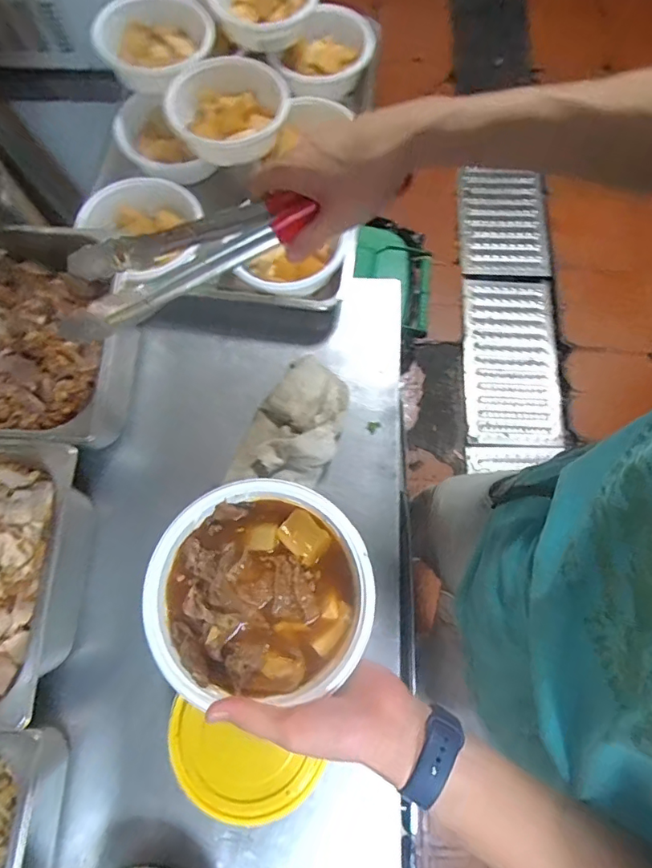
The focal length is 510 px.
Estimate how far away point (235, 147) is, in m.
0.703
